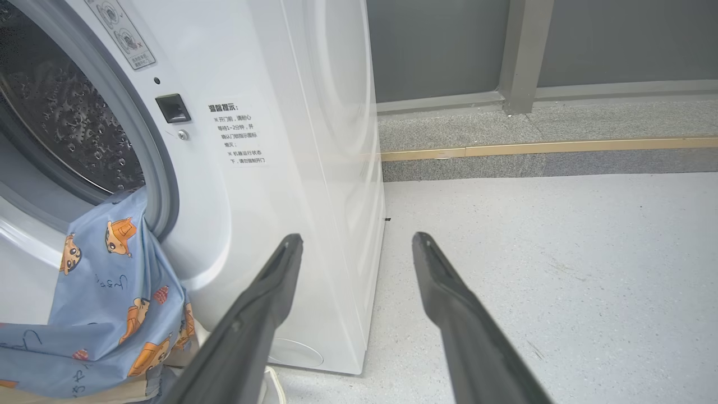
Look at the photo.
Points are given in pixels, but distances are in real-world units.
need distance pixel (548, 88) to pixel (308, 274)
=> 1.133 metres
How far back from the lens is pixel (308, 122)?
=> 0.235 metres
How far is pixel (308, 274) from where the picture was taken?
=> 0.292 metres
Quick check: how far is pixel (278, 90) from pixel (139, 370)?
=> 0.356 metres
